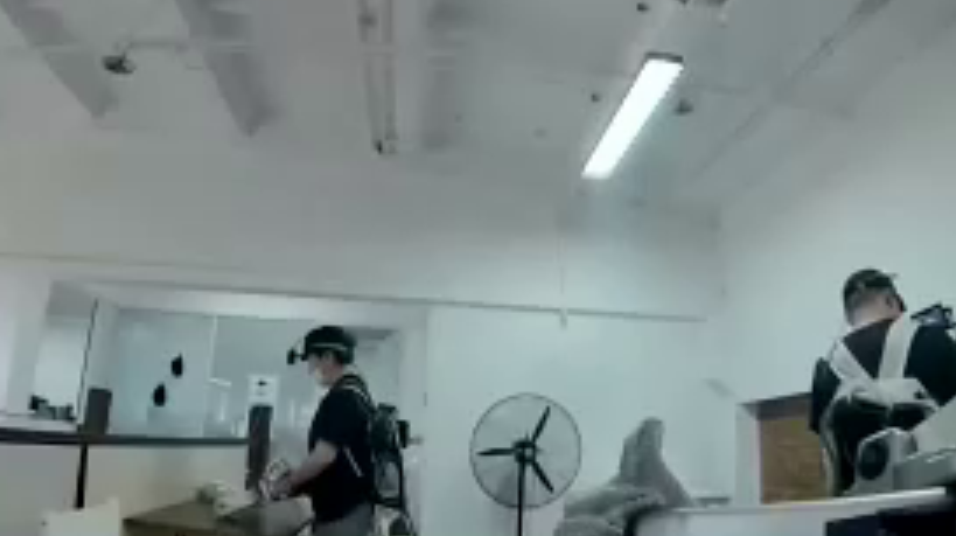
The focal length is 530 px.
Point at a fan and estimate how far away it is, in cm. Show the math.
Pixel: (520, 443)
Edge pixels: (491, 499), (560, 406)
Apparent size = sqrt((560 - 491)^2 + (499 - 406)^2) = 116 px
Physical size: about 73.9 cm
Distance = focal length * physical size / apparent size = 530 * 73.9 / 116 = 337.6 cm
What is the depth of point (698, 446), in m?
3.396
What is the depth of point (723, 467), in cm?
332.7
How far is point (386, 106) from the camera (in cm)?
327.0
